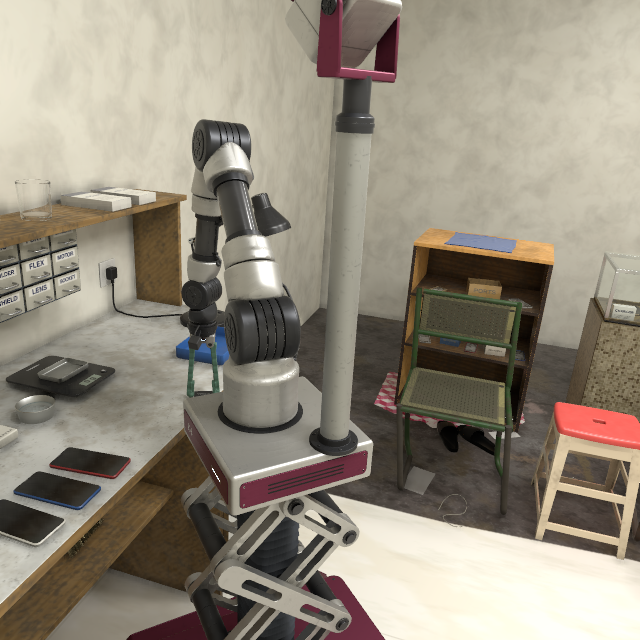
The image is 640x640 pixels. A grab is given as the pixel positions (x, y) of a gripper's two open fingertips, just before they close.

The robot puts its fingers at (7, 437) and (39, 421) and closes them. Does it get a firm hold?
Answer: No

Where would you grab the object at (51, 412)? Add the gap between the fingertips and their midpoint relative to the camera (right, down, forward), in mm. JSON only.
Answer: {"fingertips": [[24, 425], [55, 411]], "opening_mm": 78, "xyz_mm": [-635, 223, 1307]}

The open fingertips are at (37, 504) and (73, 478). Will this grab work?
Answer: Yes

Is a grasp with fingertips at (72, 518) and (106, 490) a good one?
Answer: No

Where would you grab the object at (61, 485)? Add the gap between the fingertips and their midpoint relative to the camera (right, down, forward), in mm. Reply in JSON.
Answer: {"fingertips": [[39, 504], [73, 477]], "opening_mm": 87, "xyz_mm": [-496, 322, 1085]}

